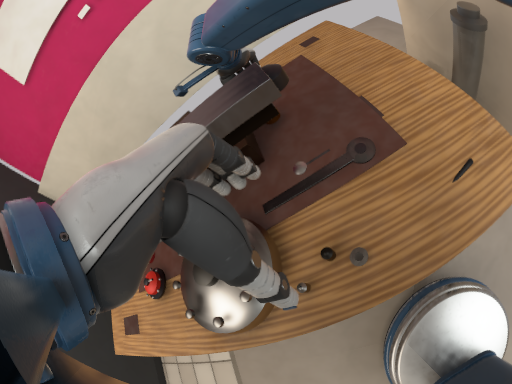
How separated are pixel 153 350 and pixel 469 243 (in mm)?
901

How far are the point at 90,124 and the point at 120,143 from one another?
0.255 metres

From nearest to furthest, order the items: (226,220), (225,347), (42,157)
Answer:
(226,220) < (225,347) < (42,157)

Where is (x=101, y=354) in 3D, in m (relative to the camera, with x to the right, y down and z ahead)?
(-1.200, 1.262, 1.003)

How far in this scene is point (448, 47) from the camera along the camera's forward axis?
74.0 cm

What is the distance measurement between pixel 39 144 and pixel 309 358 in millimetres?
2350

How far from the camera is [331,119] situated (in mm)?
516

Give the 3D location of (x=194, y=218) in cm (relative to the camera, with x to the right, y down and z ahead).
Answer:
(-3.0, 1.3, 10.0)

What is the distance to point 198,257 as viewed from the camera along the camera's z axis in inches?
4.30

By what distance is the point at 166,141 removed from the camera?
113 mm

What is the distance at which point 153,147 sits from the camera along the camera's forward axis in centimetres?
10.3

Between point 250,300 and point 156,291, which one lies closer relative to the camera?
point 250,300

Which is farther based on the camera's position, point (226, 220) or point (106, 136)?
point (106, 136)

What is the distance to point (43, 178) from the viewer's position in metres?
1.127

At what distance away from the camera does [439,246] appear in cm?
27.4

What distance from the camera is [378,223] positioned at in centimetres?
36.1

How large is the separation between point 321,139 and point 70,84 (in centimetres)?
146.0

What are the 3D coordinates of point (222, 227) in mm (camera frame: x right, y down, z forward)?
(-17, 18, 109)

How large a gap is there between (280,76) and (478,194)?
43.7cm

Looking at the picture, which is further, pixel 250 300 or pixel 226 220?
pixel 250 300

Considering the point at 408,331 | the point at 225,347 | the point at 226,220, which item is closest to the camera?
the point at 226,220

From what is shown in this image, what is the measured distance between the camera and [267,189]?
1.769 feet

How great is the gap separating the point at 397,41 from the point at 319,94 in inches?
73.66
